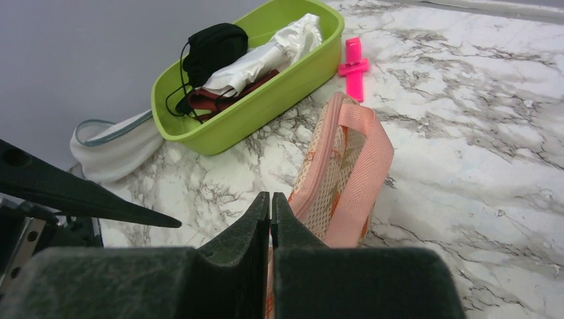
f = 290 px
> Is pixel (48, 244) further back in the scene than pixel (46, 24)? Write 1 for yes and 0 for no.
0
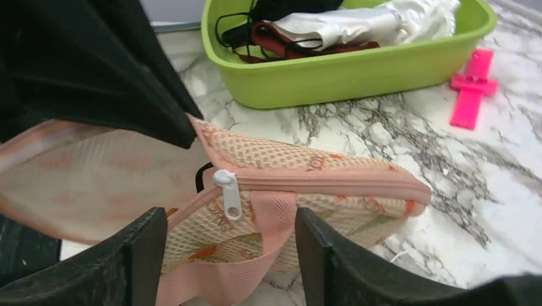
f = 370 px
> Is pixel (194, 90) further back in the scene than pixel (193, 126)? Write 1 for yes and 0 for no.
1
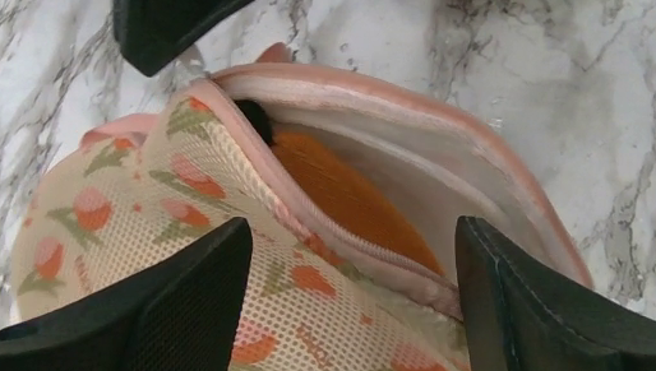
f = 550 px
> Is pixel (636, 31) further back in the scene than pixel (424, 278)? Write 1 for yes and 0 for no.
1
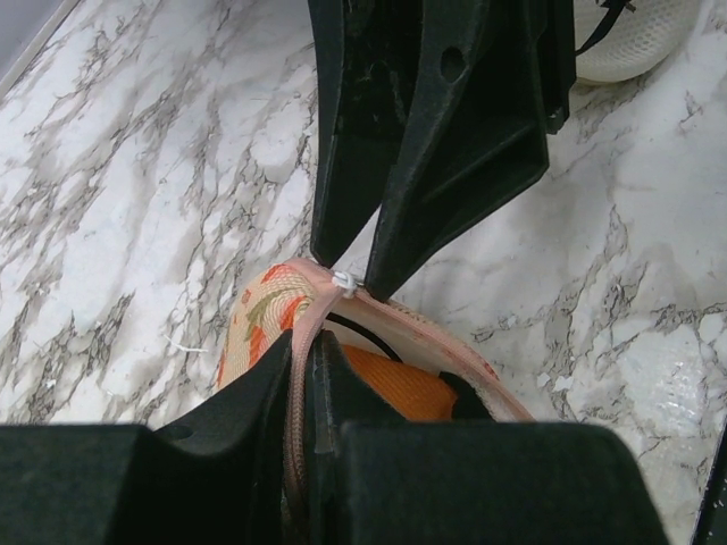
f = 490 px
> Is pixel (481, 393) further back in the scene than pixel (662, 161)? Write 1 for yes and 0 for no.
0
